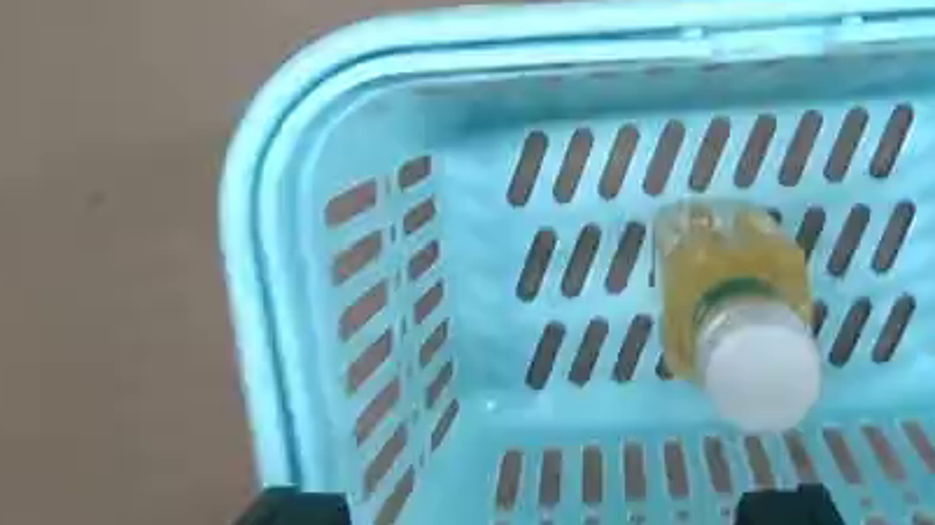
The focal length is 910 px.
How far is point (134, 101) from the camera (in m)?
0.427
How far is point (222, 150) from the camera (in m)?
0.432
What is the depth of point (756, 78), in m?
0.425
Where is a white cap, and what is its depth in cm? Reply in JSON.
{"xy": [756, 351], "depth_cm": 28.8}
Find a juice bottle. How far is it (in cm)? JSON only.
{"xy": [735, 292], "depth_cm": 31.8}
